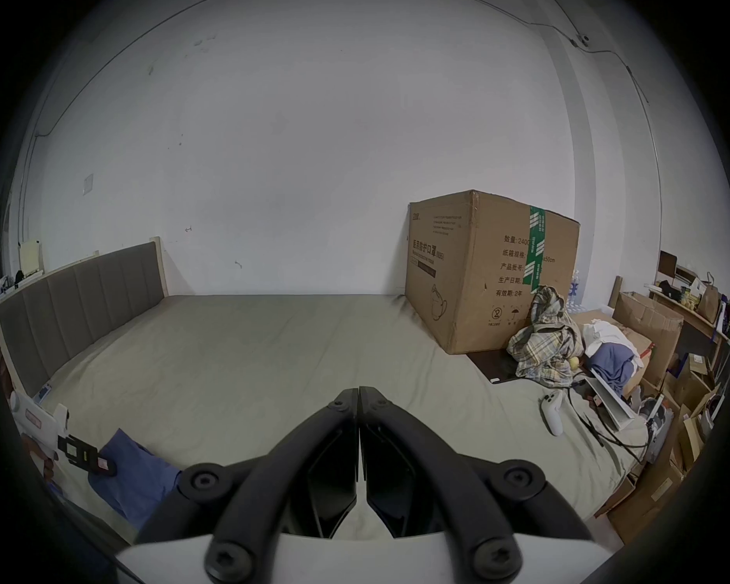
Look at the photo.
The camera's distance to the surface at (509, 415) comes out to 39 cm.
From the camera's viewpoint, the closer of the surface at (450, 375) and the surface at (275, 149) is the surface at (450, 375).
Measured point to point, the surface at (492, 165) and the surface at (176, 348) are 174 cm apart.
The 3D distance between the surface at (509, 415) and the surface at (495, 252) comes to 44 cm.
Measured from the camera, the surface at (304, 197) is 102 cm away.
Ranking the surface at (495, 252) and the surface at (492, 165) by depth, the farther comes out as the surface at (492, 165).
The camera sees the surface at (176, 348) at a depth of 56 cm.
